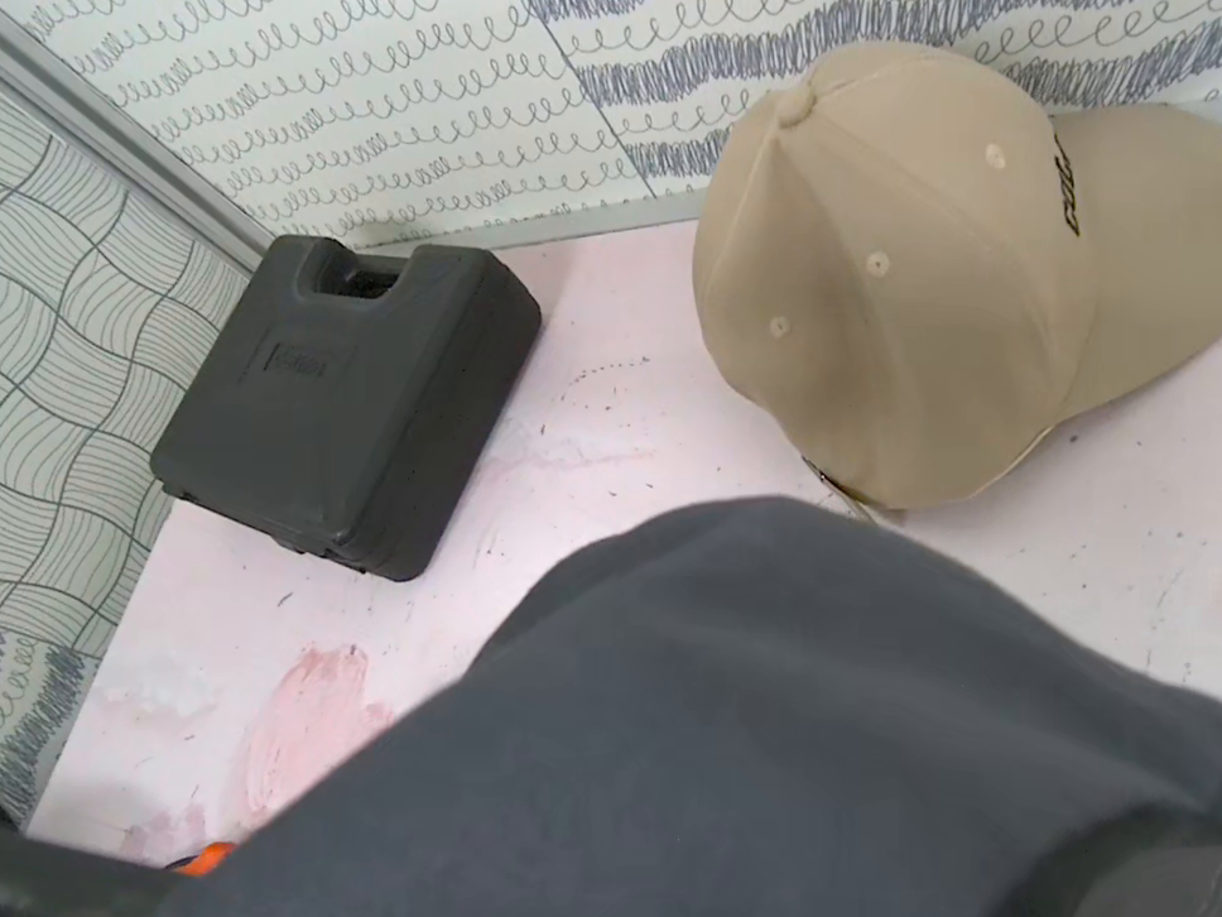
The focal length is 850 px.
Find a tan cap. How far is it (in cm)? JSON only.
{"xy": [955, 281], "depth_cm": 31.7}
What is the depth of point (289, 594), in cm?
55.4
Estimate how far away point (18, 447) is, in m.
0.60
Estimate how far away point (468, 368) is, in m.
0.50
